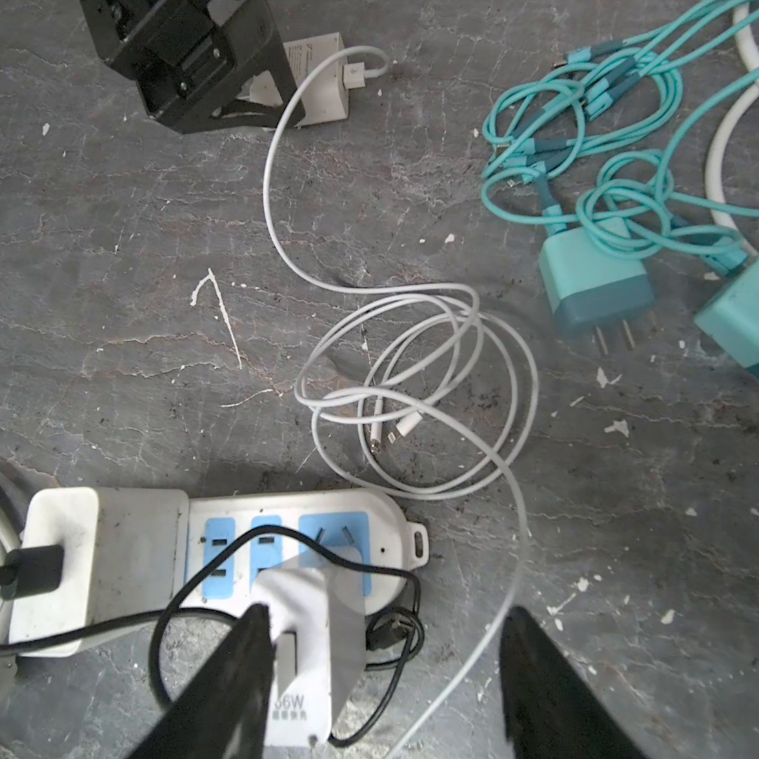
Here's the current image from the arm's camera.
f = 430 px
Does the power strip at [144, 532] sit sideways between the white adapter at [305, 634] and the image's right edge?
[A] no [B] yes
A
If the power strip at [144, 532] slides left in the image, does the sideways gap between it and the white adapter at [305, 634] get smaller?
[A] no [B] yes
A
